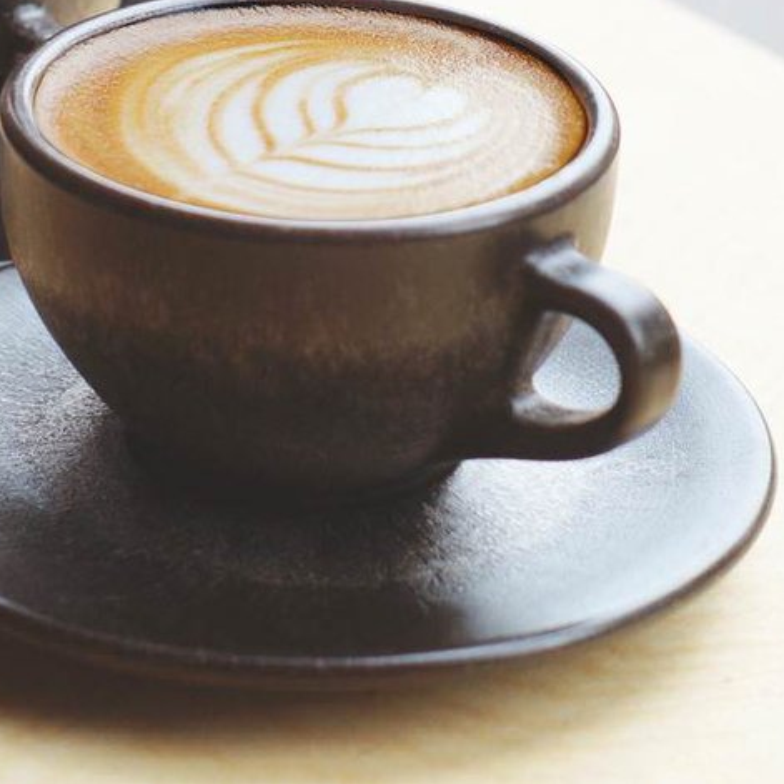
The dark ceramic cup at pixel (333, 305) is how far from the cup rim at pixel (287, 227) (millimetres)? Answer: 14
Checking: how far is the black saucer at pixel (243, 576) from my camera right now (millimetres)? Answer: 454
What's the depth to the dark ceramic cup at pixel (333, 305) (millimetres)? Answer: 444
